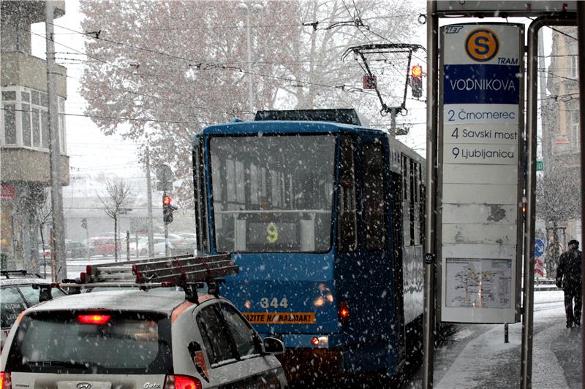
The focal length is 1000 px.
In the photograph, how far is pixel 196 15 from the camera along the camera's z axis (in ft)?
153

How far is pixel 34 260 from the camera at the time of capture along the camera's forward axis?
39.3 meters

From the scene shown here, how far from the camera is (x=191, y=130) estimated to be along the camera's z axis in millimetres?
45906

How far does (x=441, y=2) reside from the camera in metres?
7.82

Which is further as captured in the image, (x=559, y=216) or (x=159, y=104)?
(x=159, y=104)

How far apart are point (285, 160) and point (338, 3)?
37502 millimetres

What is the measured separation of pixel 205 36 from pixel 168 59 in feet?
6.61

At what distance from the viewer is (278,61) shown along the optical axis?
4678 centimetres

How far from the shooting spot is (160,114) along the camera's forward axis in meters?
46.1

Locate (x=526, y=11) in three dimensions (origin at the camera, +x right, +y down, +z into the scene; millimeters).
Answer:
(1851, -1449, 7891)

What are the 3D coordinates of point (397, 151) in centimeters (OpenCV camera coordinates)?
(137, -56, 1302)

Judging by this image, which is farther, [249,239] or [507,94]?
[249,239]

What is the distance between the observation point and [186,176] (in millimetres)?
47219

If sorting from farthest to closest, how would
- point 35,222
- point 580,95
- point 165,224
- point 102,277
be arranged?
1. point 35,222
2. point 165,224
3. point 102,277
4. point 580,95

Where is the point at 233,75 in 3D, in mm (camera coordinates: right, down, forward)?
(-2730, -5528, 46344)

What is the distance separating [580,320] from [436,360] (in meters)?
6.34

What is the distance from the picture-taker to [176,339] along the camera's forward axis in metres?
6.27

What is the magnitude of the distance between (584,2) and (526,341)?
4409mm

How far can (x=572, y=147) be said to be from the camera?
5762 centimetres

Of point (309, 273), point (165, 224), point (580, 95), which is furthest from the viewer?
point (165, 224)

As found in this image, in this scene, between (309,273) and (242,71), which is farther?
(242,71)

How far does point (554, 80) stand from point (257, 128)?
53900 mm

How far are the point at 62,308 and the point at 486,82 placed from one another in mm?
3872
